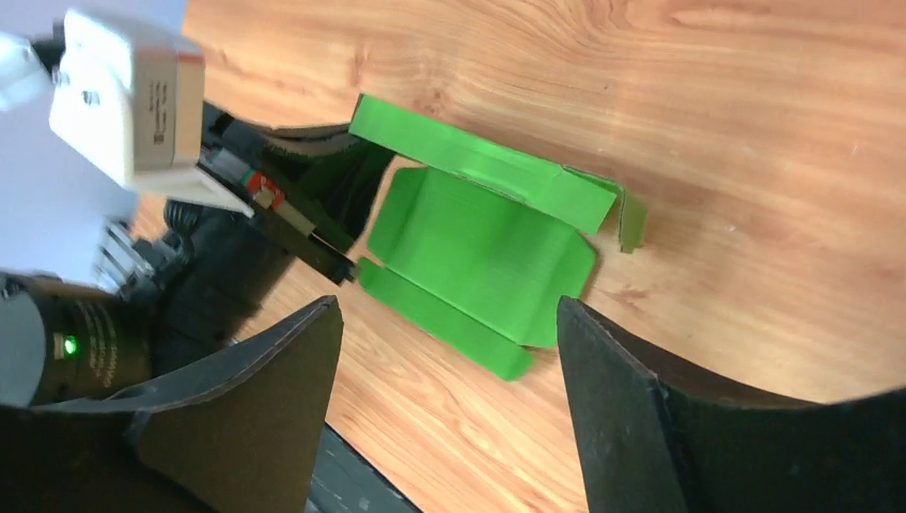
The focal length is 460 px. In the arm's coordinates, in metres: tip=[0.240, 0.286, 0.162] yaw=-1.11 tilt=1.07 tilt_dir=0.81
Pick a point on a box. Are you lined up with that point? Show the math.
Box: at (481, 246)
Where the gripper would land if lowered straight down: (572, 302)
Gap right in the image ≈ -0.055 m
Gap up in the image ≈ 0.036 m
Image right, in the arm's axes = (cos(yaw), sin(yaw)) = (cos(-1.11), sin(-1.11)) = (0.445, -0.896)
Image up, in the arm's axes = (-sin(yaw), cos(yaw)) = (0.896, 0.445)
Move = gap right × image right + gap up × image up = -0.055 × (0.445, -0.896) + 0.036 × (0.896, 0.445) = (0.008, 0.065) m
New position = tip + move = (0.240, 0.286) + (0.008, 0.065) = (0.248, 0.351) m
Distance to move = √(0.008² + 0.065²) = 0.065 m
Lined up (within 0.02 m)? 0.065 ≥ 0.02, so no
